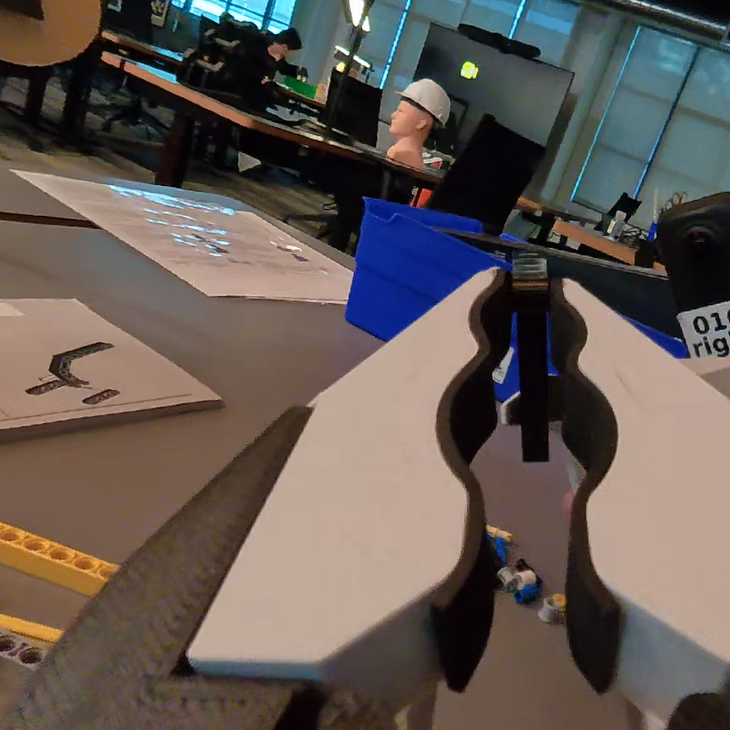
How far is the spot at (x=345, y=716) from the spot at (x=359, y=167), in metres? Digits only.
Answer:
2.922
Which one is more distant from the lens: the spot at (x=151, y=450) or the spot at (x=359, y=167)?
Answer:
spot at (x=359, y=167)
In this picture, how far from the camera is the spot at (x=674, y=503), in metres? Digits only.
Answer:
0.074
how far away is the spot at (x=232, y=111) from the camera in this shot
In metres, please. Digits only.
Answer:
2.345
